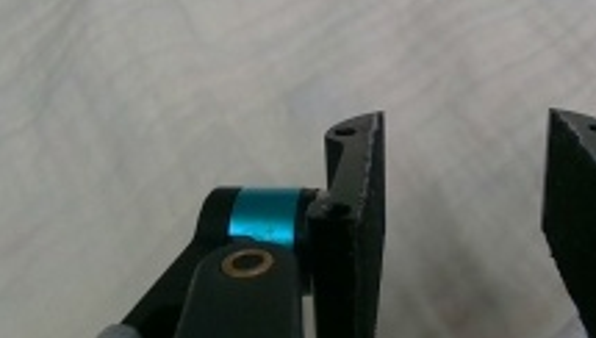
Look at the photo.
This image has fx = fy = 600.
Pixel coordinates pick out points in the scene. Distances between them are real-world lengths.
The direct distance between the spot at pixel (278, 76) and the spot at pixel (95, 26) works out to 6 centimeters.
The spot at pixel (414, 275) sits 15 centimeters from the camera.
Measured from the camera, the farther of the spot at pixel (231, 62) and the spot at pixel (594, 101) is the spot at pixel (231, 62).
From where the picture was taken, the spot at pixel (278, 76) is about 18 centimeters away.
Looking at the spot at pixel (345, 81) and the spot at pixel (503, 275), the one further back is the spot at pixel (345, 81).
